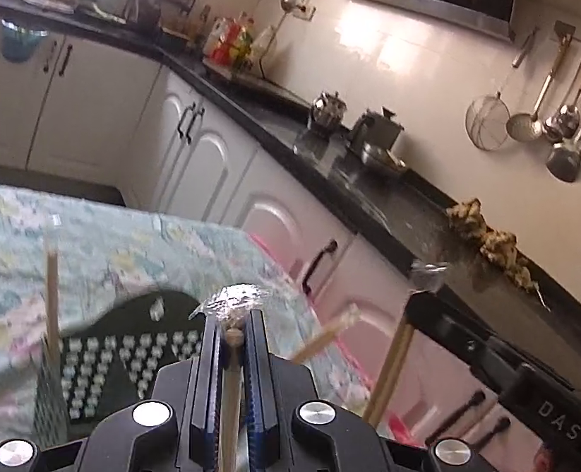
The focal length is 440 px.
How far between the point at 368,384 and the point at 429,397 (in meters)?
0.11

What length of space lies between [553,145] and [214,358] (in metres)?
1.22

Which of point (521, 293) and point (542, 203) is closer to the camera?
point (521, 293)

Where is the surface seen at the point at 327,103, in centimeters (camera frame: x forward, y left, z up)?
(134.5, -12.6, 41.9)

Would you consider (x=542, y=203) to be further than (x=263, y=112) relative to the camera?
No

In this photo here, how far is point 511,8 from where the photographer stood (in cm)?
100.8

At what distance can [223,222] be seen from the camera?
44.76 inches

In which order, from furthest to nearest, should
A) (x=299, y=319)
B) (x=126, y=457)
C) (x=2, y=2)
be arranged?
(x=2, y=2) > (x=299, y=319) > (x=126, y=457)

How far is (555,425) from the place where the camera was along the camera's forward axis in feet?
0.43

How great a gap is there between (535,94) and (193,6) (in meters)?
1.65

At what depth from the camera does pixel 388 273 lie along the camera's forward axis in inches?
28.82

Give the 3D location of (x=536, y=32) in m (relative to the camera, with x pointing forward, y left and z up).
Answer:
(1.052, -0.760, 0.591)

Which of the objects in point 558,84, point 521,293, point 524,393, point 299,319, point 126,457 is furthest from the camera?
point 558,84

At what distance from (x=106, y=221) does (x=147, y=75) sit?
3.852 ft

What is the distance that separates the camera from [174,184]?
4.563 ft

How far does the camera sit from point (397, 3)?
4.617ft

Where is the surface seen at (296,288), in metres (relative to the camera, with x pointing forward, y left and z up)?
(0.744, -0.010, -0.090)

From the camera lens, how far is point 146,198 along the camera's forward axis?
1.56 metres

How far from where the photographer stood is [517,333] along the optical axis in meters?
0.60

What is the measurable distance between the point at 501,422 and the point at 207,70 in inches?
53.19

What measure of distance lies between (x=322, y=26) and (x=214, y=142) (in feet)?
3.07

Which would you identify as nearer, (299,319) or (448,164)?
(299,319)

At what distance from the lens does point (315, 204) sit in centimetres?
89.1
